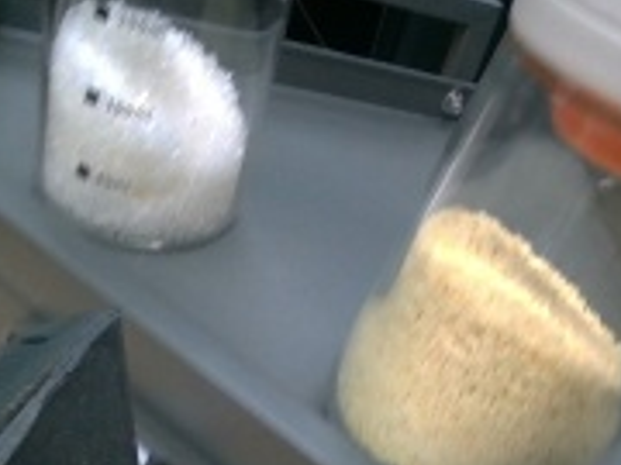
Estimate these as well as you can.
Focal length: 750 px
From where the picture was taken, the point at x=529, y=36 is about 5 in away.
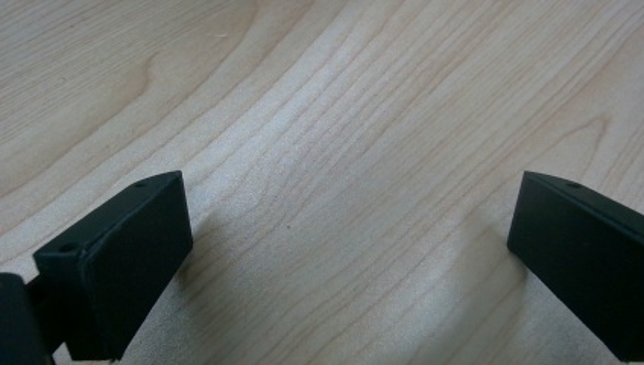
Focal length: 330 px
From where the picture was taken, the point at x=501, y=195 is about 4 in away.
